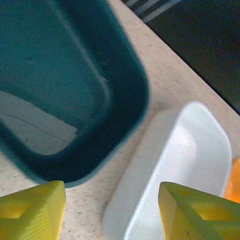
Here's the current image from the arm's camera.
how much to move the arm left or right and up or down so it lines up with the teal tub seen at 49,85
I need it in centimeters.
Left 7 centimeters, up 1 centimeter

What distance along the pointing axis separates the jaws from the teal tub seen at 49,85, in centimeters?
15 centimeters

